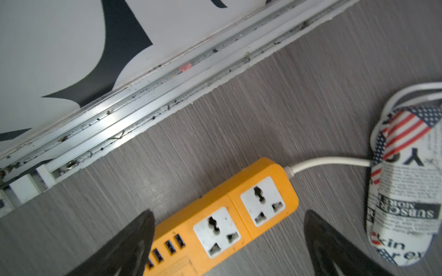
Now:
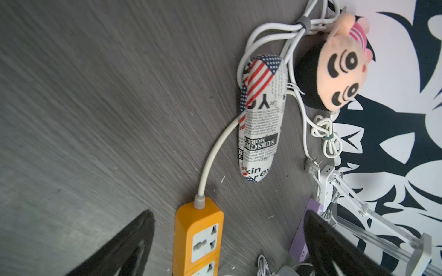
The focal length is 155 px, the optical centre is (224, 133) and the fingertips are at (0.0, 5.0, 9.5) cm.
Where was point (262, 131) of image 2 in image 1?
[410, 193]
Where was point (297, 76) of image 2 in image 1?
out of view
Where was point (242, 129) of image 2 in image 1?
[376, 184]
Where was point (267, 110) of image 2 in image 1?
[420, 169]
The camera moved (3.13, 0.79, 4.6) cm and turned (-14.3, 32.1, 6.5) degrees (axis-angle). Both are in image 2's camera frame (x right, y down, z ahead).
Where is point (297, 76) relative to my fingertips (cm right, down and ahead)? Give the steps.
Match in image 1: out of view, so can't triangulate
Depth: about 26.1 cm
Right of the camera: about 12.1 cm
Down from the camera: about -9.0 cm
Offset = (right, down, depth) - fingertips = (12.1, -9.0, 26.1) - (0.0, 5.0, 9.5) = (12.1, -14.0, 16.6) cm
Between the fingers? no
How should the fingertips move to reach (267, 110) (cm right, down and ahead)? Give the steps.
Match in image 1: (420, 169)
Lens distortion: small, but non-square pixels can throw off triangulation
Depth: about 17.7 cm
Right of the camera: about 4.9 cm
Down from the camera: about -2.4 cm
Offset = (right, down, depth) - fingertips = (4.9, -2.4, 17.7) - (0.0, 5.0, 9.5) = (4.9, -7.4, 8.2) cm
Between the fingers? no
